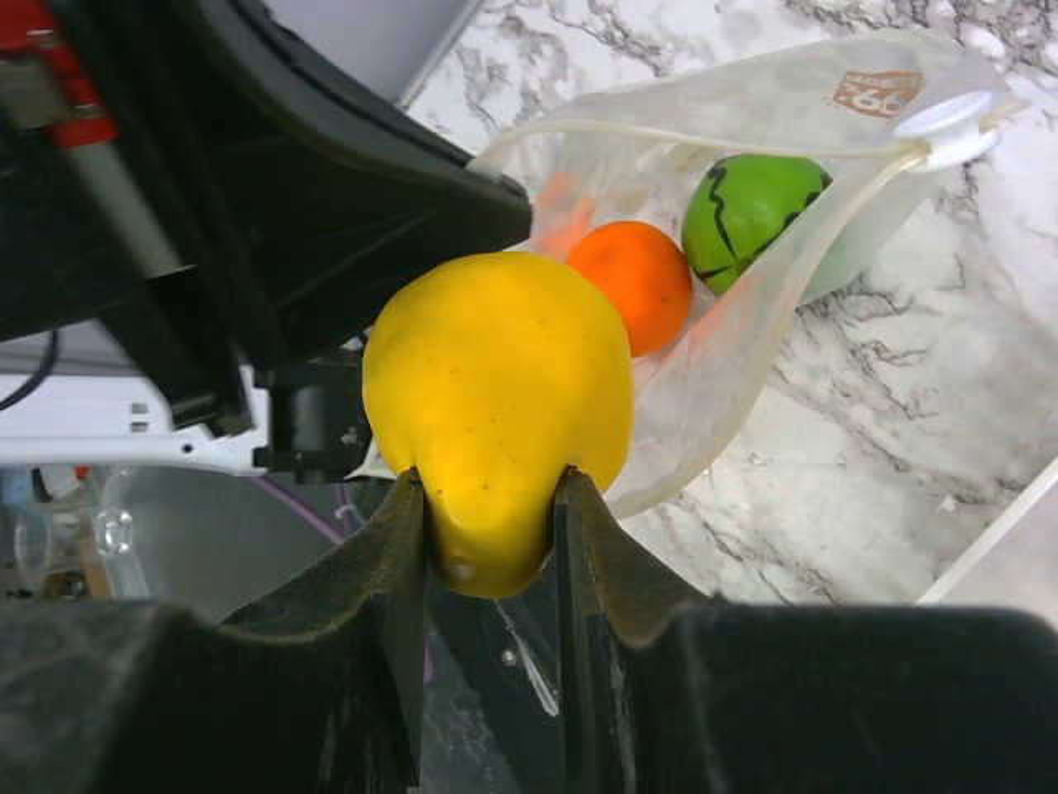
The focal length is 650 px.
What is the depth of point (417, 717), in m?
0.093
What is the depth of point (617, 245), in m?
0.334
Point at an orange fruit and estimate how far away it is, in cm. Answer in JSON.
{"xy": [625, 257], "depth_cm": 33.1}
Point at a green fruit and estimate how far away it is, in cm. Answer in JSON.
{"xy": [751, 197], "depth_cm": 30.3}
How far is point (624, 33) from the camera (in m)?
0.438
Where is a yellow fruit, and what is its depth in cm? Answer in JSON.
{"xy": [498, 359], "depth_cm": 13.8}
